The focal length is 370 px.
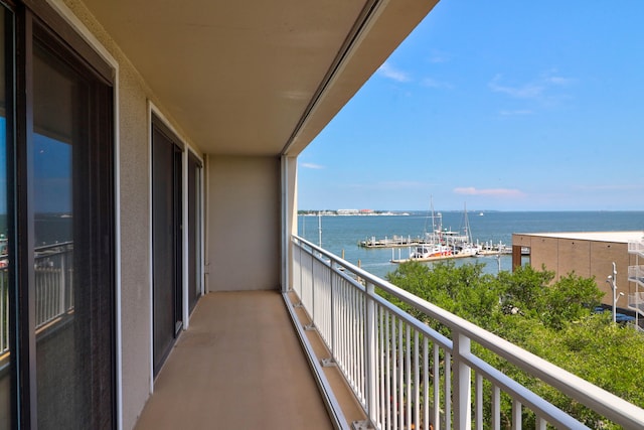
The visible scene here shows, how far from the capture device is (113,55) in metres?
1.79

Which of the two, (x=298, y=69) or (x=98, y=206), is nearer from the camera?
(x=98, y=206)

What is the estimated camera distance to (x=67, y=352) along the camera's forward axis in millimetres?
1379

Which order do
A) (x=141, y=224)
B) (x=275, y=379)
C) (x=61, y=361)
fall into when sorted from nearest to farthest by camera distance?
(x=61, y=361), (x=141, y=224), (x=275, y=379)

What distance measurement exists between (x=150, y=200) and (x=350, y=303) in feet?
4.77

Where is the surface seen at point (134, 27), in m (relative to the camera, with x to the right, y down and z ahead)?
(-0.83, -0.82, 1.65)

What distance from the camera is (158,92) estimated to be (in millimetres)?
2570

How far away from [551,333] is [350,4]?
159 inches

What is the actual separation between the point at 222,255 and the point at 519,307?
431 centimetres

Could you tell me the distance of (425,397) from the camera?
1372mm

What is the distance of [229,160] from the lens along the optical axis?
551 centimetres

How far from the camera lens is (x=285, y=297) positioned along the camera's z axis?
195 inches

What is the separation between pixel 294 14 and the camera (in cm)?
153

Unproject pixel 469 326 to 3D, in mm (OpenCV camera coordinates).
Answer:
(386, 292, 980)

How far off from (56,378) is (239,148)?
12.6 ft

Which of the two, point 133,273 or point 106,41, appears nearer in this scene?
point 106,41

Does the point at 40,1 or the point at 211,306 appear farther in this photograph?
the point at 211,306

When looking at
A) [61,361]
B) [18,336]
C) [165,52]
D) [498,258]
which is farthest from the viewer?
[498,258]

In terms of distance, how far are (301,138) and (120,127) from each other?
242cm

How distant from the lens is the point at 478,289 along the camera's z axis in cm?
593

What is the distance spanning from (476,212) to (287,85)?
10.4 meters

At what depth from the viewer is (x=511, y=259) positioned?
5.50 metres

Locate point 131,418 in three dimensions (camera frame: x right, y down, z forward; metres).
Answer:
(-1.05, 1.11, 2.05)
